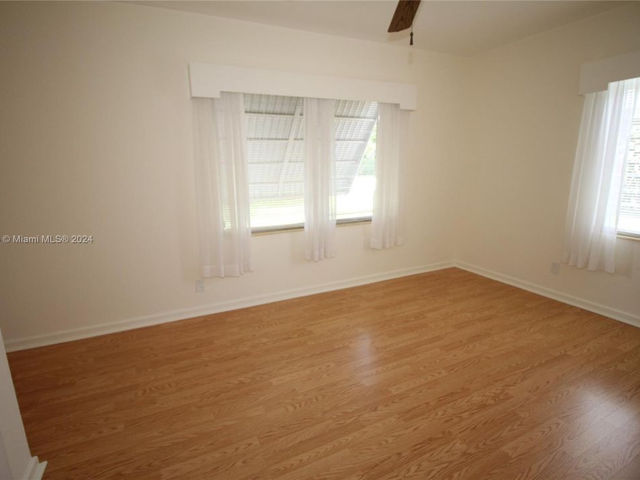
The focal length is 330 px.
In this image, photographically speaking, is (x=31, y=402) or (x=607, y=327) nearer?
(x=31, y=402)

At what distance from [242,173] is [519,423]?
258 centimetres

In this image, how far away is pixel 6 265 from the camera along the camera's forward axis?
7.79ft

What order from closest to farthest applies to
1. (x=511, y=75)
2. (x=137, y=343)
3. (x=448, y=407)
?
1. (x=448, y=407)
2. (x=137, y=343)
3. (x=511, y=75)

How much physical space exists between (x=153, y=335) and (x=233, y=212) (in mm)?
1242

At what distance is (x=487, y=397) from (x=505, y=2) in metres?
2.89

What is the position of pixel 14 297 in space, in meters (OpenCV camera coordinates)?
(-2.36, 0.44, 2.43)

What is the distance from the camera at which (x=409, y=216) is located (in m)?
4.02

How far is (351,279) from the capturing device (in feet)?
12.4

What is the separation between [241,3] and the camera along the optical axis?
2.46 meters

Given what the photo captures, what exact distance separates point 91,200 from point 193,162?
0.84 meters

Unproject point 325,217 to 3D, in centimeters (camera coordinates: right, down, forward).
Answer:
(5, -24, 334)

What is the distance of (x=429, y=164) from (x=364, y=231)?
1.17 metres

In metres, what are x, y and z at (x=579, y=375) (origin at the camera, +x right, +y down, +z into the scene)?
(1.70, 0.88, 2.20)

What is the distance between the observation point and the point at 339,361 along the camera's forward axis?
2.34m

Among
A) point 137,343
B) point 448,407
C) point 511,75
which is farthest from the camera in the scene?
point 511,75

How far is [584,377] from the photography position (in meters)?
2.17

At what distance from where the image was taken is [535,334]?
2.71m

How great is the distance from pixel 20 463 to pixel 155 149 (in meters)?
2.14

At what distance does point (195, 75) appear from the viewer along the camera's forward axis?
8.41 ft

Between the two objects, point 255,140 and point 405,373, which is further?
point 255,140

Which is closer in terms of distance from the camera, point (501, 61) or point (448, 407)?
point (448, 407)

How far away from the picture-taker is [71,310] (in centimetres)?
260
